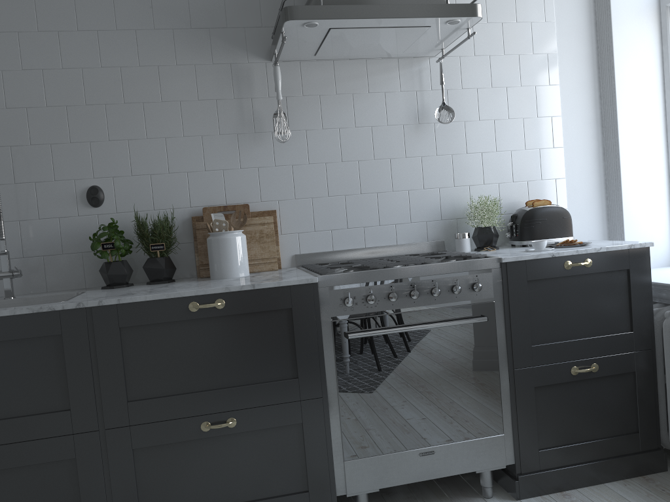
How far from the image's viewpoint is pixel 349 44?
2.61 metres

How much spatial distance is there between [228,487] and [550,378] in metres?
1.40

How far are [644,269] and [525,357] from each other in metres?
0.68

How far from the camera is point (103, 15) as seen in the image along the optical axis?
8.67 ft

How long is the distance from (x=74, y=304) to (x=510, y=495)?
6.38ft

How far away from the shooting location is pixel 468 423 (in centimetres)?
241

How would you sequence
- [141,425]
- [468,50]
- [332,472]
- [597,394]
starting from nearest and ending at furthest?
[141,425]
[332,472]
[597,394]
[468,50]

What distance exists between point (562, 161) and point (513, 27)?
75 centimetres

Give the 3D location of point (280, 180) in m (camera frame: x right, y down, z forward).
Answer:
(-0.27, -0.35, 2.83)

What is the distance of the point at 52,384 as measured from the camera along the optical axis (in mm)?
2088

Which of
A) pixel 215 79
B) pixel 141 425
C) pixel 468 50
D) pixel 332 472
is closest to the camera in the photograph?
pixel 141 425

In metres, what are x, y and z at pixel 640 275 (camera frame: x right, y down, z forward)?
(1.34, 0.11, 2.55)

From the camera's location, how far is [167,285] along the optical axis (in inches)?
97.2

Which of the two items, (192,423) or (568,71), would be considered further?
(568,71)

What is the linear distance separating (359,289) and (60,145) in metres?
1.52

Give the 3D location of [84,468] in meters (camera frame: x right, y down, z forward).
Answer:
(-0.91, 0.79, 2.11)

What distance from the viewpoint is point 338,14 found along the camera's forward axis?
2.29m

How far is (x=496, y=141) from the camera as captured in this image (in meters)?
3.05

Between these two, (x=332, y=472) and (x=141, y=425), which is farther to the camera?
(x=332, y=472)

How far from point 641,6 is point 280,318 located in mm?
2571

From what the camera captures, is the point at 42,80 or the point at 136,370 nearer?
the point at 136,370

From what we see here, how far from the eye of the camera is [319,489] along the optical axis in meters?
2.29

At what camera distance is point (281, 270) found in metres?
2.71
